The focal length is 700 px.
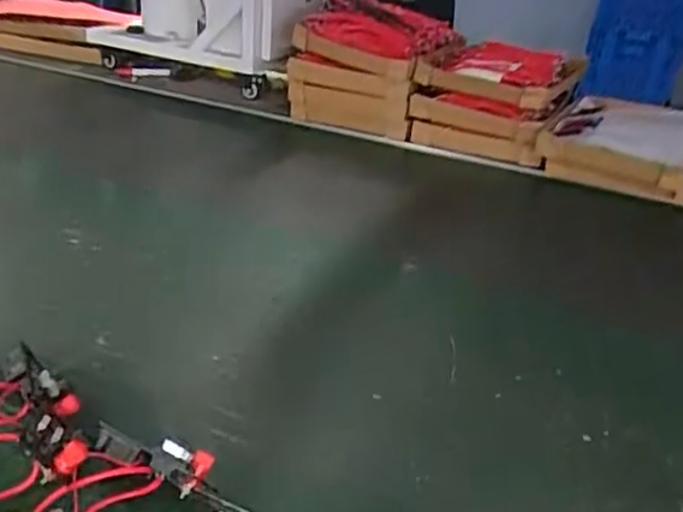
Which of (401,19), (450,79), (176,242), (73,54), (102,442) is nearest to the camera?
(102,442)

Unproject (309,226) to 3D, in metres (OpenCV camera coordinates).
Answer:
(-0.046, -0.042, 0.999)

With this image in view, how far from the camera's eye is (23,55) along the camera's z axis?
1.594 meters

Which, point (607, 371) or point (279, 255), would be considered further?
point (279, 255)

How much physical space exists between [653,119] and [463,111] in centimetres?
33.8

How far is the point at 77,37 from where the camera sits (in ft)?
4.957

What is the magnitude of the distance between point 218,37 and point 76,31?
42.4 cm

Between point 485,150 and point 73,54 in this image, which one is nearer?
point 485,150

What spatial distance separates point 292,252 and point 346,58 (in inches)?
13.36

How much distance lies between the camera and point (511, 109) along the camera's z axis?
1.048 meters

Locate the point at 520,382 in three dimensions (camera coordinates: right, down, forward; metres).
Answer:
(0.167, 0.118, 0.662)

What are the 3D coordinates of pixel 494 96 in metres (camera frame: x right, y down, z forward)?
(0.231, -0.241, 1.070)

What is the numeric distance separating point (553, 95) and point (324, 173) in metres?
0.384

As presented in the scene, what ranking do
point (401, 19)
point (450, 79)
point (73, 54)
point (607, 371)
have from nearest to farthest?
1. point (607, 371)
2. point (450, 79)
3. point (401, 19)
4. point (73, 54)

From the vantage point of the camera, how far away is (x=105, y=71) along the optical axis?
152.6 centimetres

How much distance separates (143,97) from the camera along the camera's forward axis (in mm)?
1455

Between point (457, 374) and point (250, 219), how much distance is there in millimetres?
414

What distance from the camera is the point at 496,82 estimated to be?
1.068 meters

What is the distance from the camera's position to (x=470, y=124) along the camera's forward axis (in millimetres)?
1086

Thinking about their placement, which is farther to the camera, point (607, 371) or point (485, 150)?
point (485, 150)

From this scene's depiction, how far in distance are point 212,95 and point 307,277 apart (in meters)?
0.536

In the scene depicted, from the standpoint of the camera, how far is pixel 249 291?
3.312 ft

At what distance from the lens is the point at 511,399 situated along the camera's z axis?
0.650 m
